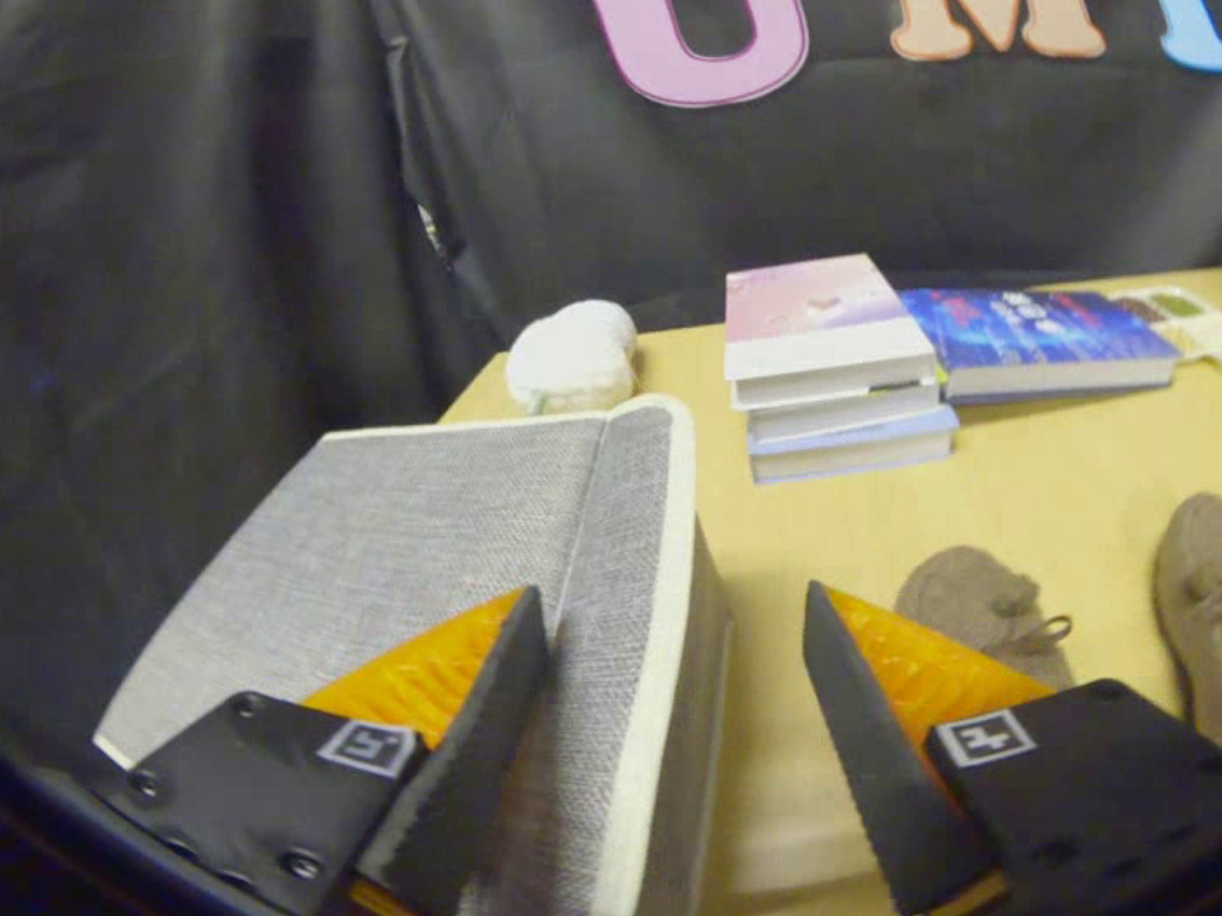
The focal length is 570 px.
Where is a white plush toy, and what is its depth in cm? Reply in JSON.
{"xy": [571, 351], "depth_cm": 54.4}
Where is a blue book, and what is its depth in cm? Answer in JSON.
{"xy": [903, 441], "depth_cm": 43.1}
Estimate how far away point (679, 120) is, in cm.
73.7
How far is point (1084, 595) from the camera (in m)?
0.272
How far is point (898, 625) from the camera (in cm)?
11.5
